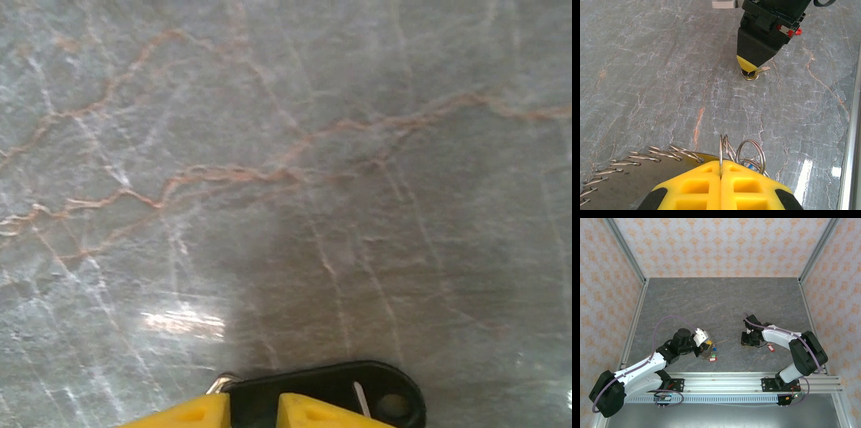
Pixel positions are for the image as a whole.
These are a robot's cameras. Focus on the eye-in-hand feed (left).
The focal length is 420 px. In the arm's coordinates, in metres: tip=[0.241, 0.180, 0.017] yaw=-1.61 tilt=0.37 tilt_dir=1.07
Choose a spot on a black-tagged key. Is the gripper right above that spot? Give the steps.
Black-tagged key: pixel (337, 392)
Where the gripper would land: (259, 406)
Gap right in the picture ≈ 0.017 m
Gap up in the picture ≈ 0.007 m
Picture right, in the arm's axes = (cos(yaw), sin(yaw)) = (cos(-1.61), sin(-1.61)) = (-0.039, -0.999)
Picture up, in the arm's axes = (-sin(yaw), cos(yaw)) = (0.999, -0.039)
Move = gap right × picture right + gap up × picture up = 0.017 × (-0.039, -0.999) + 0.007 × (0.999, -0.039) = (0.006, -0.017) m
New position = tip + move = (0.241, 0.180) + (0.006, -0.017) = (0.247, 0.163) m
Length of the move = √(0.006² + (-0.017)²) = 0.018 m
Lined up (within 0.02 m)? 0.018 < 0.02, so yes
